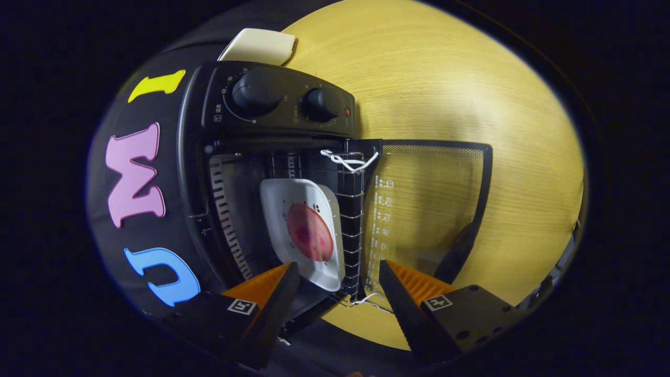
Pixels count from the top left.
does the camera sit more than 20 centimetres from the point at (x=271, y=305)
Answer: no
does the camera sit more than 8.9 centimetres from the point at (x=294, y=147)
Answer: yes
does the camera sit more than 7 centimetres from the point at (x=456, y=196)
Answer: yes
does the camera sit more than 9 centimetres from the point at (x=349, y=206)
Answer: yes
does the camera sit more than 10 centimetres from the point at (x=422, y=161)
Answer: yes
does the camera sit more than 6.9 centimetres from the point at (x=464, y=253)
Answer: yes
